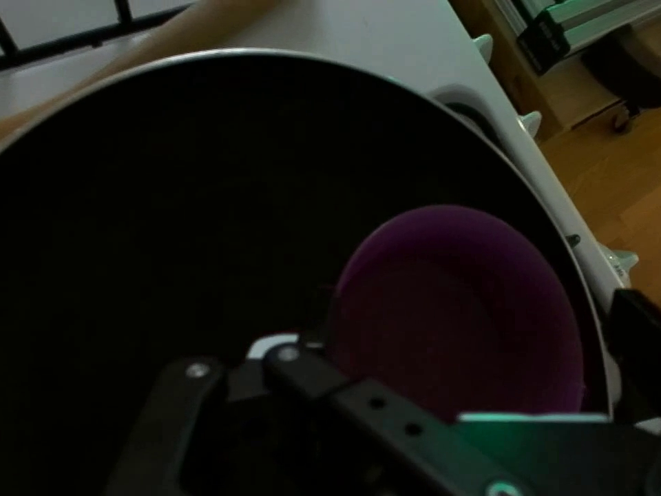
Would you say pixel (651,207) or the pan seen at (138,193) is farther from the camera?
I think pixel (651,207).
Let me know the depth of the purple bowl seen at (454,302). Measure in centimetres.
20.8 centimetres from the camera.
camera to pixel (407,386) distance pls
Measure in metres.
Roughly 0.199 metres from the viewpoint.
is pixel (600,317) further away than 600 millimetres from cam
no
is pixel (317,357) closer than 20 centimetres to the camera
yes
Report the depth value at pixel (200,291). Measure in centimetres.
Close to 21.7 centimetres.
